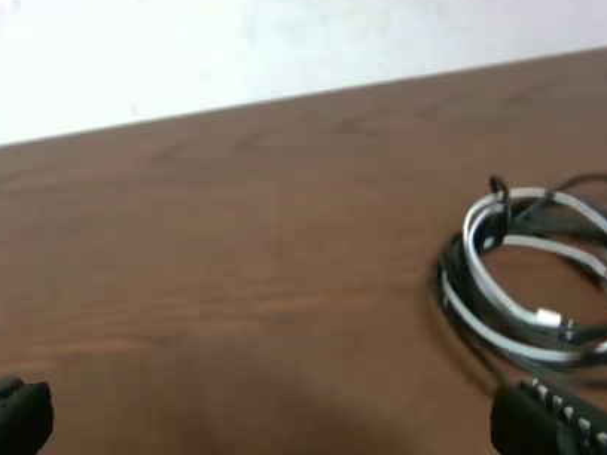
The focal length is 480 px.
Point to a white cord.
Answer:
(494, 286)

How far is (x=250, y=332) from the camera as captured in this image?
31.1 centimetres

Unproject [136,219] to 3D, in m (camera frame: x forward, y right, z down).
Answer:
(0.415, -0.146, -0.007)

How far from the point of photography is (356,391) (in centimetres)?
27.4

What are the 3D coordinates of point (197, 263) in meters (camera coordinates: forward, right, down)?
(0.365, -0.081, 0.028)

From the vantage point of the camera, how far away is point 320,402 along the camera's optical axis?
269 millimetres

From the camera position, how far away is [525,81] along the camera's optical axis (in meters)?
0.598

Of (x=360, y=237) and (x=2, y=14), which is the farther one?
(x=2, y=14)

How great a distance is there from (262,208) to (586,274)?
0.246m

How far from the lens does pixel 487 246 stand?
1.152ft

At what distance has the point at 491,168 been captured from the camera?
0.448m

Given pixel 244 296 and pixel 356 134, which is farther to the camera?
pixel 356 134

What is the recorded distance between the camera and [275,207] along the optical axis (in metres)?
0.418

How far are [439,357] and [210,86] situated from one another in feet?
1.353

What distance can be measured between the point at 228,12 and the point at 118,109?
167 millimetres

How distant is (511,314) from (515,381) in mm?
39

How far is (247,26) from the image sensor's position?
0.537m

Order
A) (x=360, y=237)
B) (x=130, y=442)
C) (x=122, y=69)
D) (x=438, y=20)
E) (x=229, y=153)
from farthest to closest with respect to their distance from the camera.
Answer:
1. (x=438, y=20)
2. (x=122, y=69)
3. (x=229, y=153)
4. (x=360, y=237)
5. (x=130, y=442)
